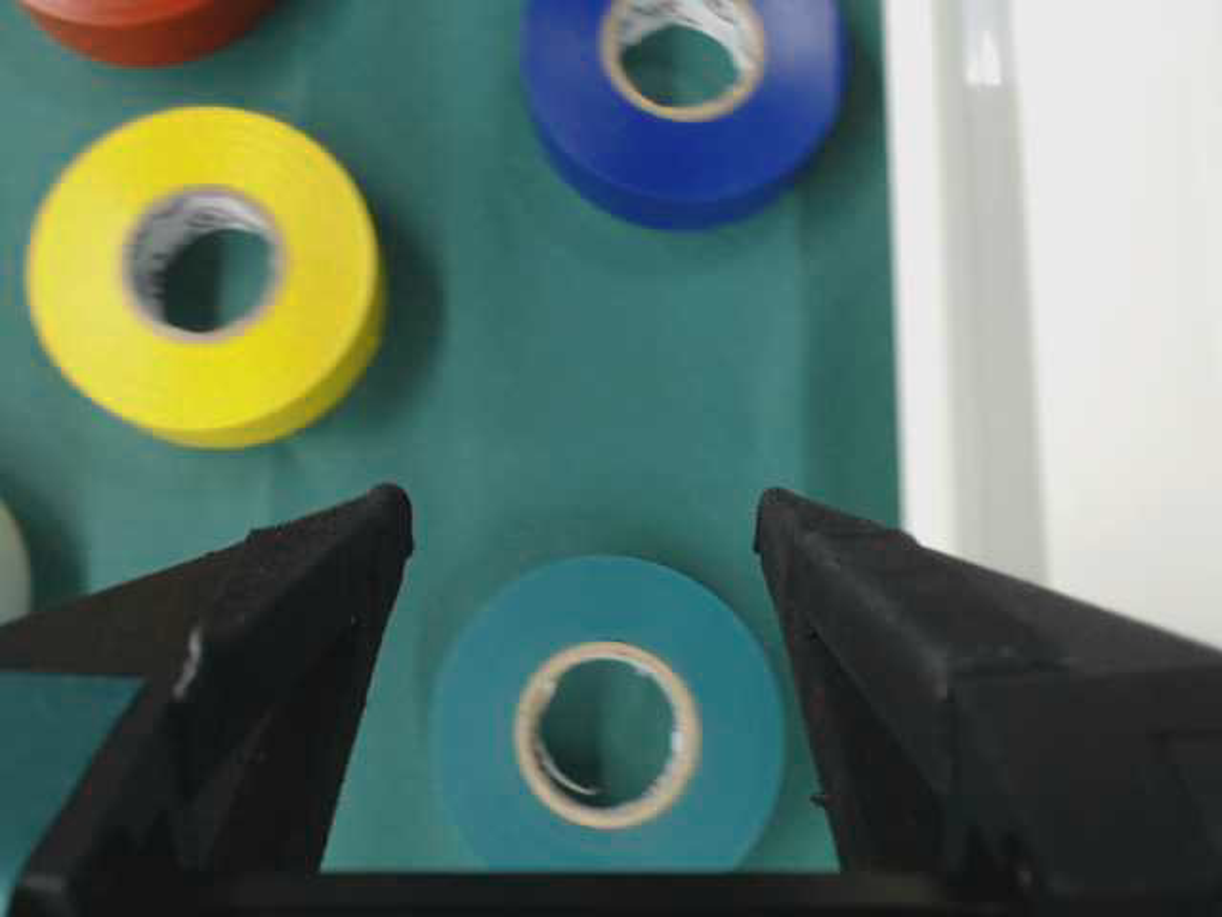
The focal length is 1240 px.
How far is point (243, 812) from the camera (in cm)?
11.9
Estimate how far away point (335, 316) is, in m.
0.27
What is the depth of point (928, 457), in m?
0.24
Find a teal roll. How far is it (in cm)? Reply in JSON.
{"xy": [478, 707], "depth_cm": 25.7}
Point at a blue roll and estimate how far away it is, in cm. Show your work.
Pixel: (802, 117)
Endpoints: (531, 114), (835, 114)
Span in the image = 835 − 531 = 304 px
Actual span ≈ 6.9 cm
Distance = focal length × actual span ÷ span in the image = 1240 × 6.9 ÷ 304 = 28.1 cm
